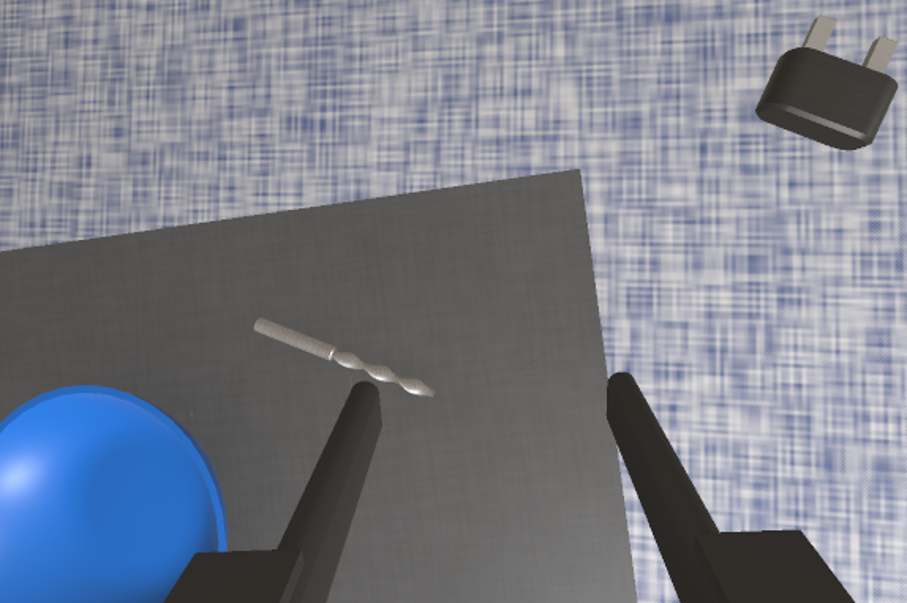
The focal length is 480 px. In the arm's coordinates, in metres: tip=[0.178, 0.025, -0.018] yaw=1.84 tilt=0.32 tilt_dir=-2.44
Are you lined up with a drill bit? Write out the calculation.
Drill bit: pixel (338, 357)
Where the gripper would land: (512, 354)
Offset right in the picture ≈ -0.073 m
Offset up in the picture ≈ 0.000 m
Picture right, in the arm's axes = (cos(yaw), sin(yaw)) = (cos(1.84), sin(1.84)) = (-0.266, 0.964)
Picture up, in the arm's axes = (-sin(yaw), cos(yaw)) = (-0.964, -0.266)
Move = offset right × picture right + offset up × picture up = -0.073 × (-0.266, 0.964) + 0.000 × (-0.964, -0.266) = (0.019, -0.070) m
Goal = tip + move = (0.178, 0.025) + (0.019, -0.070) = (0.197, -0.045) m
Length of the move = √(0.019² + (-0.070)²) = 0.073 m
Lined up (within 0.02 m)? 0.073 ≥ 0.02, so no
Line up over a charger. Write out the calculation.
Charger: pixel (830, 92)
Where the gripper would land: (512, 354)
Offset right in the picture ≈ 0.116 m
Offset up in the picture ≈ 0.094 m
Picture right, in the arm's axes = (cos(yaw), sin(yaw)) = (cos(1.84), sin(1.84)) = (-0.266, 0.964)
Picture up, in the arm's axes = (-sin(yaw), cos(yaw)) = (-0.964, -0.266)
Move = offset right × picture right + offset up × picture up = 0.116 × (-0.266, 0.964) + 0.094 × (-0.964, -0.266) = (-0.121, 0.087) m
Goal = tip + move = (0.178, 0.025) + (-0.121, 0.087) = (0.057, 0.112) m
Length of the move = √((-0.121)² + 0.087²) = 0.149 m
Lined up before moving (within 0.02 m)? 0.149 ≥ 0.02, so no
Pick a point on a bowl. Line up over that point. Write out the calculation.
Bowl: pixel (94, 504)
Where the gripper would land: (512, 354)
Offset right in the picture ≈ -0.191 m
Offset up in the picture ≈ -0.065 m
Picture right, in the arm's axes = (cos(yaw), sin(yaw)) = (cos(1.84), sin(1.84)) = (-0.266, 0.964)
Picture up, in the arm's axes = (-sin(yaw), cos(yaw)) = (-0.964, -0.266)
Move = offset right × picture right + offset up × picture up = -0.191 × (-0.266, 0.964) + (-0.065) × (-0.964, -0.266) = (0.113, -0.167) m
Goal = tip + move = (0.178, 0.025) + (0.113, -0.167) = (0.291, -0.142) m
Length of the move = √(0.113² + (-0.167)²) = 0.202 m
Lined up before moving (within 0.02 m)? 0.202 ≥ 0.02, so no
